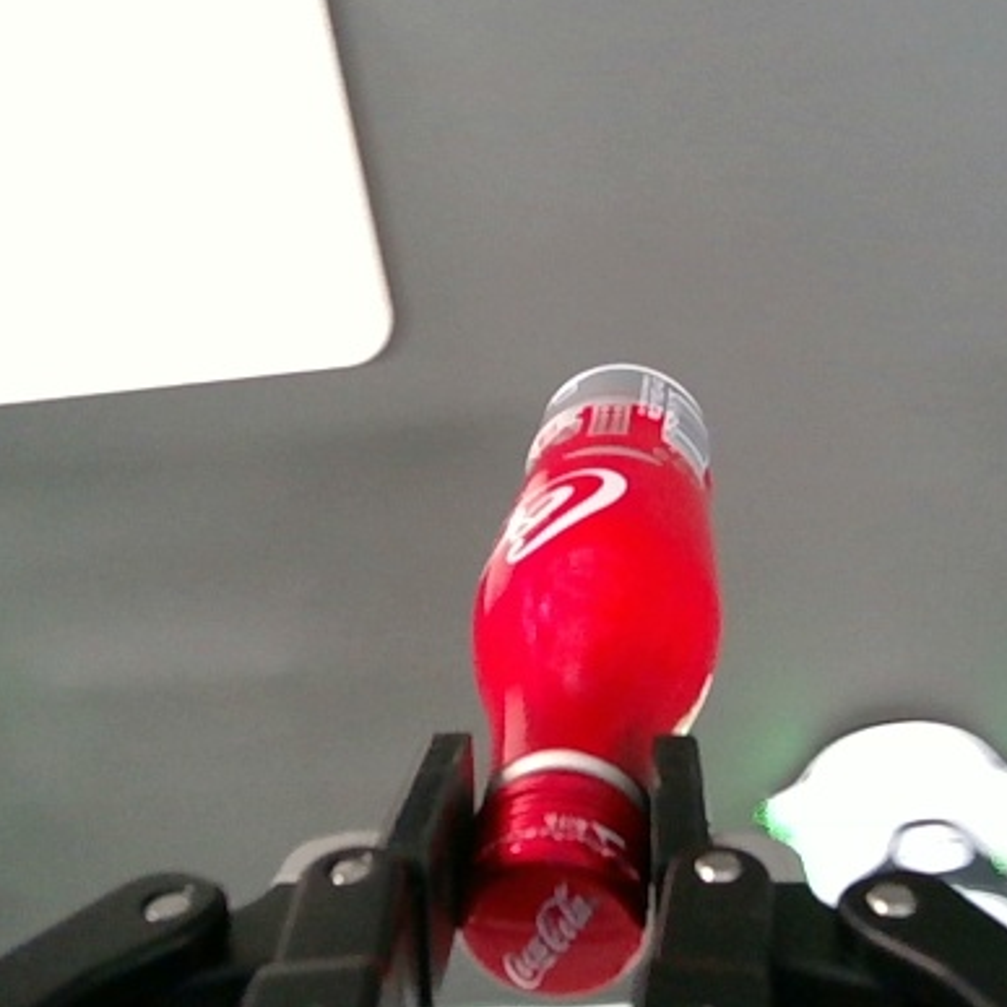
### How wide does the bottle measure? Answer in cm.
Roughly 4.0 centimetres

